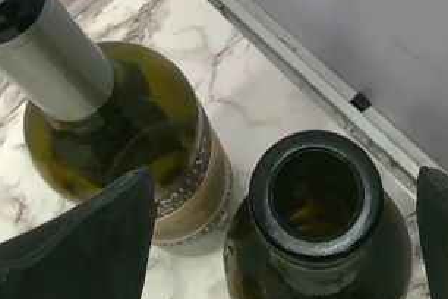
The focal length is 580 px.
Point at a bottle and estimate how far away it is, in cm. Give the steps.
Pixel: (112, 109)
Edges: (30, 153), (112, 41)
Span in pixels = √((112 − 30)² + (153 − 41)²) = 139 px
Actual span ≈ 5.6 cm
Distance = focal length × actual span ÷ span in pixels = 580 × 5.6 ÷ 139 = 23.4 cm
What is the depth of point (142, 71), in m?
0.23
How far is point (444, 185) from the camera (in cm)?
12.6
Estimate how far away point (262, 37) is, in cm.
48.1
